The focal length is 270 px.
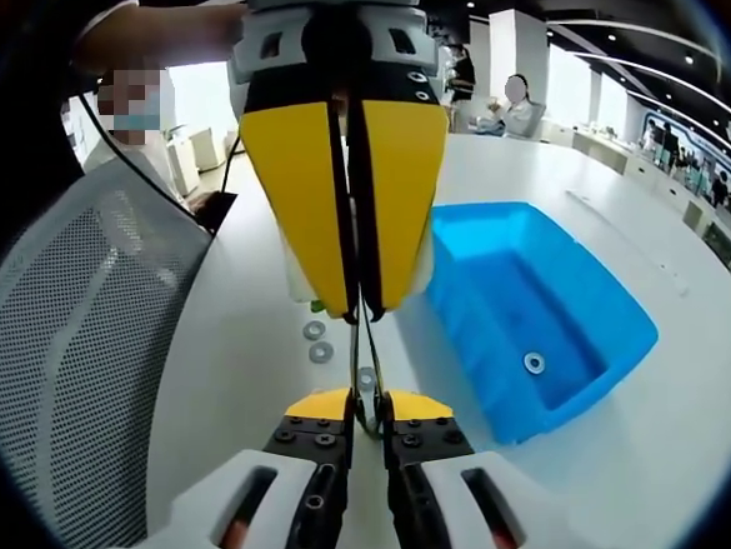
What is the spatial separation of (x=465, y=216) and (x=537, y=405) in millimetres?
153

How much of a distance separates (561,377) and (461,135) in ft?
2.486

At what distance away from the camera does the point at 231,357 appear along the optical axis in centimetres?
15.8

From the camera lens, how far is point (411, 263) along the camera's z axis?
5.1 centimetres

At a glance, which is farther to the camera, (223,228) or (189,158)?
(189,158)

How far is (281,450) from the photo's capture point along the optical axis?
61mm

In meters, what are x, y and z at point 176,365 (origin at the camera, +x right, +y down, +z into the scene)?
(-0.138, 0.067, 0.149)

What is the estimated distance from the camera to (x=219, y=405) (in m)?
0.130

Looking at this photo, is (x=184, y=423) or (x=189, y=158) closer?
(x=184, y=423)

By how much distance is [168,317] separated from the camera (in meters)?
0.198

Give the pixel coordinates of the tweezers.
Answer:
(355, 357)

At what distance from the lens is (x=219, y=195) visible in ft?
2.794

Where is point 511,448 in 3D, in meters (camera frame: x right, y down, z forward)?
(0.077, 0.093, 0.102)

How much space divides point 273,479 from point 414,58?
12.5 centimetres

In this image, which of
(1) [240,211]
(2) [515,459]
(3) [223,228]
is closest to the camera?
(2) [515,459]

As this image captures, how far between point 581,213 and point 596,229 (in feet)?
0.164

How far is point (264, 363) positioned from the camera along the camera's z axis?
155 millimetres

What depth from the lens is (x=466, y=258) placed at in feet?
0.710
